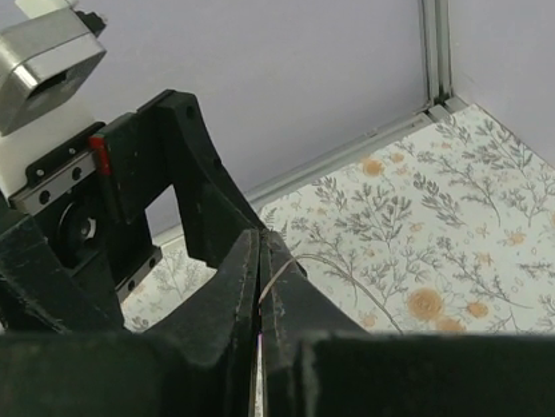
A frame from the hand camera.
How much further from the camera does the point at 316,64 appear to be than the point at 58,126?
=> approx. 19.8 inches
Is the distance from the camera to the point at 336,31 greater than the distance to the point at 404,88?
=> no
The point at 306,132 or the point at 271,282, farther from camera?
=> the point at 306,132
Quick sanity check: the point at 74,304 more than 20 inches out from the camera?
=> no
Estimate the distance that separates the point at 306,132 and the point at 316,64.
=> approx. 4.5 inches
